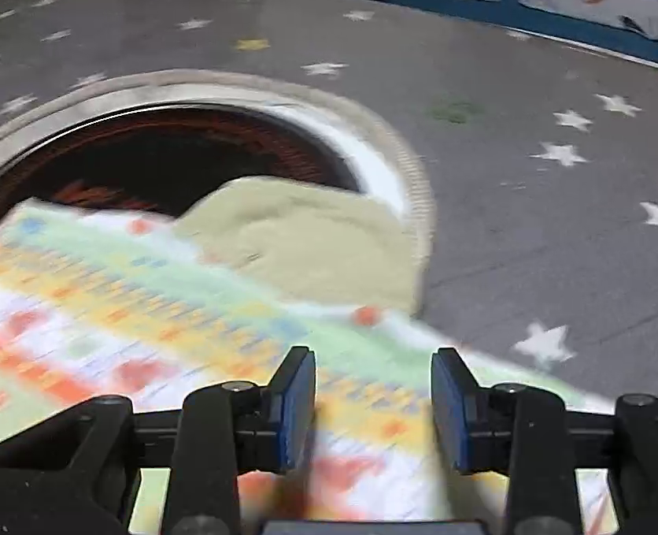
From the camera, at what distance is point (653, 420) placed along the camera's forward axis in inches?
3.16

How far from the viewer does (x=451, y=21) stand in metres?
0.473

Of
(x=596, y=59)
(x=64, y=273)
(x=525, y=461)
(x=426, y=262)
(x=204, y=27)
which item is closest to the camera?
(x=525, y=461)

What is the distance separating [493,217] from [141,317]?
0.562 ft

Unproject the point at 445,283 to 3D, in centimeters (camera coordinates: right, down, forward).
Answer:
(5.0, 0.7, 25.1)

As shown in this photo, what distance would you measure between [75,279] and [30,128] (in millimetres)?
197

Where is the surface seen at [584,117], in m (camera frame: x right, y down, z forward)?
(0.169, -0.098, 0.353)

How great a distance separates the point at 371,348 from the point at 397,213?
3.33 inches

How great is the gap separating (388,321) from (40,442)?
0.492 feet

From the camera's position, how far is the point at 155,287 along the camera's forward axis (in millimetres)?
228

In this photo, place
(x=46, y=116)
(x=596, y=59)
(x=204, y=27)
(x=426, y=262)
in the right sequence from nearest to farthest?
(x=426, y=262) < (x=46, y=116) < (x=596, y=59) < (x=204, y=27)

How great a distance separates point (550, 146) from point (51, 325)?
284mm

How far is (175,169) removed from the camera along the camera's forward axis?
1.066 feet

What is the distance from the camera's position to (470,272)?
25.4cm

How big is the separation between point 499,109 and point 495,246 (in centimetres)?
13.4

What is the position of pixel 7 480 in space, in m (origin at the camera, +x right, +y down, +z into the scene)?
(-0.039, 0.026, 0.060)

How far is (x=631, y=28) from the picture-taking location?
1.341 meters

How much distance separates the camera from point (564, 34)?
1.310 m

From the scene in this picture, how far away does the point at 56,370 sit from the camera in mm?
199

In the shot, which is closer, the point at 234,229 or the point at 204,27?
the point at 234,229

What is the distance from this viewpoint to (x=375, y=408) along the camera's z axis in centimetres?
18.2

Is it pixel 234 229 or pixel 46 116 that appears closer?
pixel 234 229
